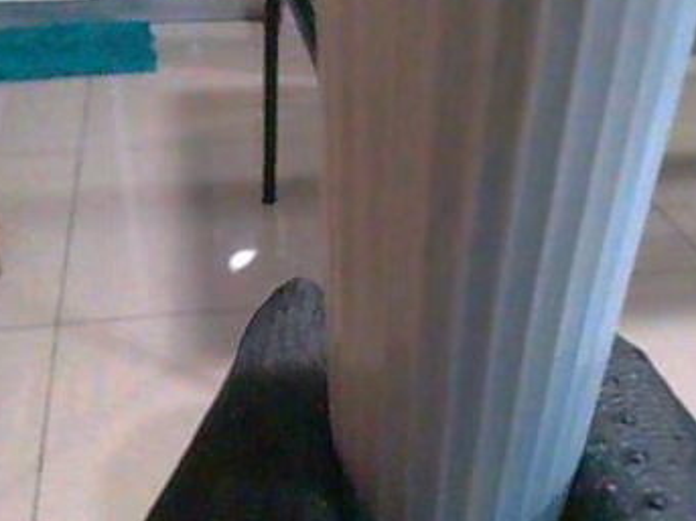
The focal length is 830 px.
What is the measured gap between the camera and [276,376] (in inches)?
2.84

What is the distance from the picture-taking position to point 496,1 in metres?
0.050

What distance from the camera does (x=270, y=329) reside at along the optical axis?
0.080 metres

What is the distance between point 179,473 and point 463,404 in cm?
2.5

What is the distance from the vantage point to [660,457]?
0.210 ft

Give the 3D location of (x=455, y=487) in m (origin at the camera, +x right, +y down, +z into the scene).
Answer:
(0.008, 0.017, 0.061)

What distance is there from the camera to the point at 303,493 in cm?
6.3

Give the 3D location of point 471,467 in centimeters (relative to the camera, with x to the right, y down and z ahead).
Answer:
(0.9, 1.5, 6.0)

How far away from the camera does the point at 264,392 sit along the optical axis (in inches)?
2.79

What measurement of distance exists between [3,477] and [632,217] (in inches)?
41.03

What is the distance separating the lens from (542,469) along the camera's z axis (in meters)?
0.062

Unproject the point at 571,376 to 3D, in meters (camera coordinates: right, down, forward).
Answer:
(0.016, 0.008, 0.058)

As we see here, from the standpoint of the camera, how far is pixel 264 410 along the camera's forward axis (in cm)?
6.9

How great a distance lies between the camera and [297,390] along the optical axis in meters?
0.071
